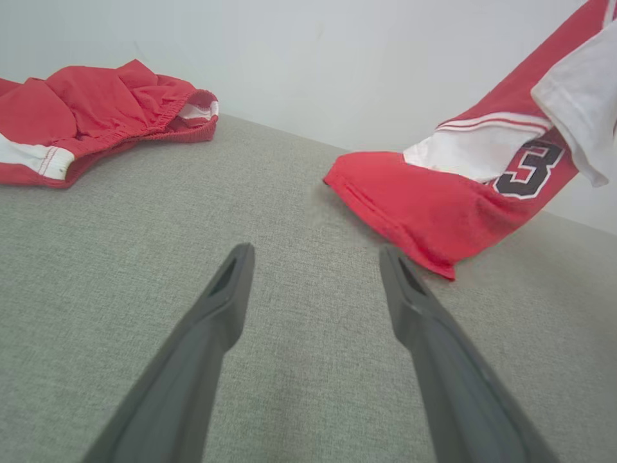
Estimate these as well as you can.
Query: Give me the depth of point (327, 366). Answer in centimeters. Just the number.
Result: 18.4
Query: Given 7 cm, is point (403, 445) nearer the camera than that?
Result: No.
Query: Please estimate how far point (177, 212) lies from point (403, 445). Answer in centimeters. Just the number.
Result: 21.9
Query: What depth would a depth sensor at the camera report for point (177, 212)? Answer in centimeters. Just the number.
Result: 24.4
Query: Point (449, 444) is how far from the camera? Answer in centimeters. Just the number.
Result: 6.0
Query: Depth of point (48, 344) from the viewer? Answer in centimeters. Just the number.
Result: 15.5
